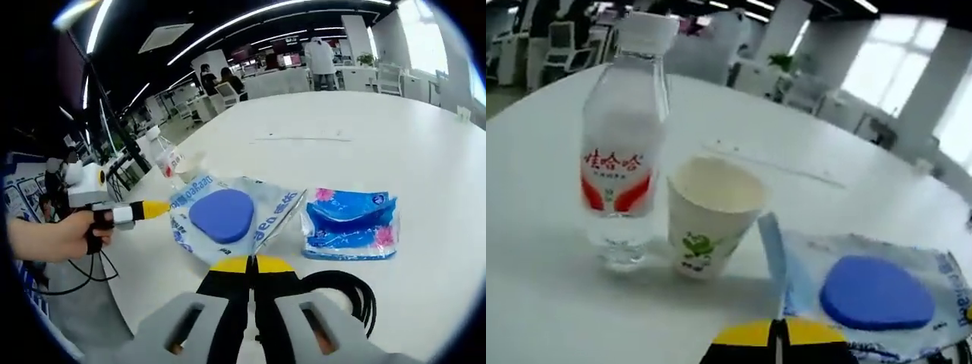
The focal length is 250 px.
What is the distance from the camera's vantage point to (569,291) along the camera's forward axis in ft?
0.48

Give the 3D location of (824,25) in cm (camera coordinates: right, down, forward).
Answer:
(214.7, -400.5, 499.9)

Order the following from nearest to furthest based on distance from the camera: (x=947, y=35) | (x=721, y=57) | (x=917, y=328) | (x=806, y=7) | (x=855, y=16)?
(x=917, y=328), (x=721, y=57), (x=947, y=35), (x=855, y=16), (x=806, y=7)

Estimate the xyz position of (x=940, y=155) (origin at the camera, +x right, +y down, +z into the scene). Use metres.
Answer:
(2.217, -0.371, 1.945)

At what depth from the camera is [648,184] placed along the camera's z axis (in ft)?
0.48

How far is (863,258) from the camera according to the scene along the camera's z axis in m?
0.18

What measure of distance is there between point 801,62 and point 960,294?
19.434ft

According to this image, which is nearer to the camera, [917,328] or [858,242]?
[917,328]

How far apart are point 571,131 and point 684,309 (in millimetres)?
328

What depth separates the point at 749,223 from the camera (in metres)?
0.17

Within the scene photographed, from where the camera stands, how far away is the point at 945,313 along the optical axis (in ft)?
0.42

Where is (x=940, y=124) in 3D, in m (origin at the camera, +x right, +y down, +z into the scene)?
(2.293, -0.739, 1.985)

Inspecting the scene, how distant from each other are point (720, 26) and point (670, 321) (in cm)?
268.2

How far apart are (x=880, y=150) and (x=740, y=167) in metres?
1.09

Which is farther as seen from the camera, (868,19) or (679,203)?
(868,19)

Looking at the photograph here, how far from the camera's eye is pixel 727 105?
682mm

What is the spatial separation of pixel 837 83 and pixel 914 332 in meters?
4.95

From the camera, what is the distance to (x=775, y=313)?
0.18 m

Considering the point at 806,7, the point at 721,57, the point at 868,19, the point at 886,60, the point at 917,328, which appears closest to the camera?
the point at 917,328

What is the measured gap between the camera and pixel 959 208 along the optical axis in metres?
0.82

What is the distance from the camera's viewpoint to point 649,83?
12.3cm

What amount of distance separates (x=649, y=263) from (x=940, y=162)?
9.479 ft

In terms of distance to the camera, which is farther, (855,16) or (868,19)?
(855,16)
